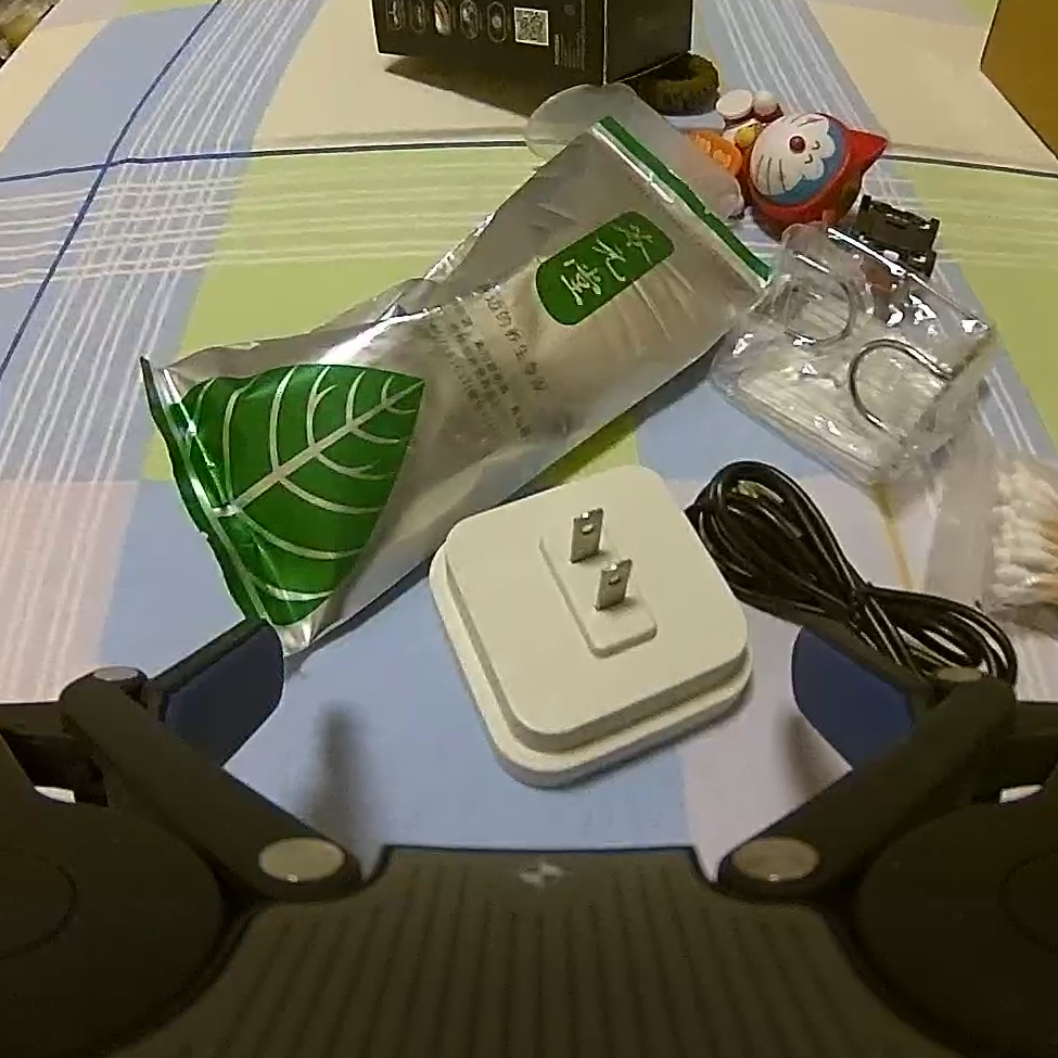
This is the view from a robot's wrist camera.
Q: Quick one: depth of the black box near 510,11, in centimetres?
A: 29
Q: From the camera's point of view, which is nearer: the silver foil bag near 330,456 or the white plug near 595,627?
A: white plug
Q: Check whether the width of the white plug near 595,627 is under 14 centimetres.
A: Yes
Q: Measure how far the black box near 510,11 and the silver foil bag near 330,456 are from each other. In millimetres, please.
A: 206
